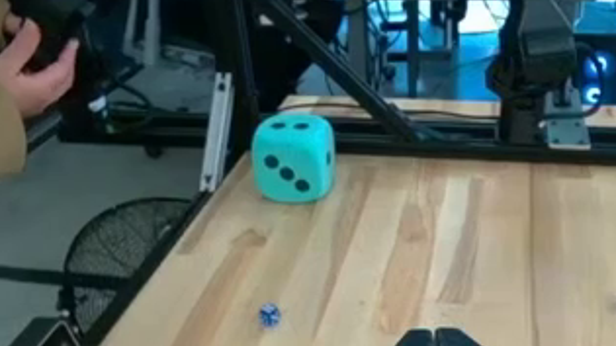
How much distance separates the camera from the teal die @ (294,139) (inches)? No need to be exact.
Approximately 27 in.

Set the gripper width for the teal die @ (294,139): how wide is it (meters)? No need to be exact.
Approximately 0.09 m.

